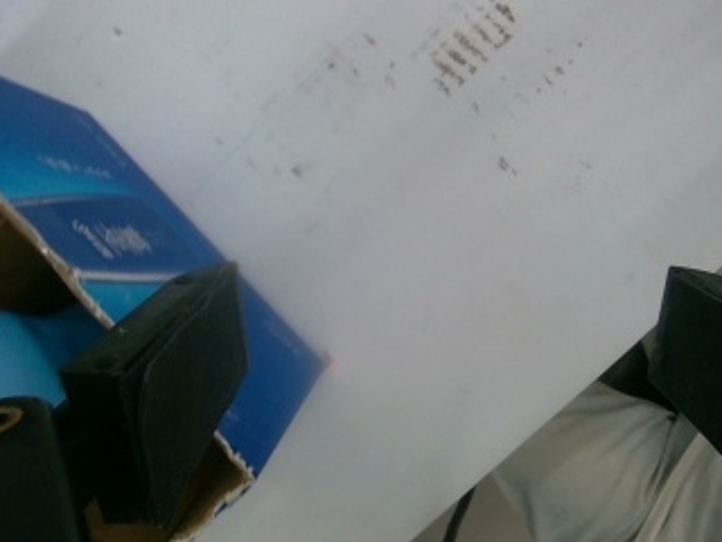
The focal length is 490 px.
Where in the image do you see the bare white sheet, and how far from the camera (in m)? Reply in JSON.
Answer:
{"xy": [508, 272], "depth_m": 0.343}

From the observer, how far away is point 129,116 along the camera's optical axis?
0.352 metres

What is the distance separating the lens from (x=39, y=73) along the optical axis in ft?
1.160

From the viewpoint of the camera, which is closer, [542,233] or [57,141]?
[57,141]

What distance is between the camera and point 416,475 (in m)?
0.361

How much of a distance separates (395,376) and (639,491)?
30.2 centimetres

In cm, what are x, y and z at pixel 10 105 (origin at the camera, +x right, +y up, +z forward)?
(-17.5, 8.3, 25.8)

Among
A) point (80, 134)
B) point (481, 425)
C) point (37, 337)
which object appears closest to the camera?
point (37, 337)

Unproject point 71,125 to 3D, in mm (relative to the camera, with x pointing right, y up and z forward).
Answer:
(-172, 87, 304)

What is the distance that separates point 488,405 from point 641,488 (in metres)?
0.240

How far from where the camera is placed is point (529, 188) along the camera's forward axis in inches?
13.25

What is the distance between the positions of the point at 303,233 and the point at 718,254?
29.8cm

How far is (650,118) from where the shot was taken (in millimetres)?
326

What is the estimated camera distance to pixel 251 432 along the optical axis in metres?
0.219

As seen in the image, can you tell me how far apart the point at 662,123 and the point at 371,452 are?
31.5cm

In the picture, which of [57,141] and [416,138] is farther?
[416,138]

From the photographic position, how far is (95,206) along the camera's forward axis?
0.822 ft

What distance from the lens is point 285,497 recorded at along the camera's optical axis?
0.369 metres
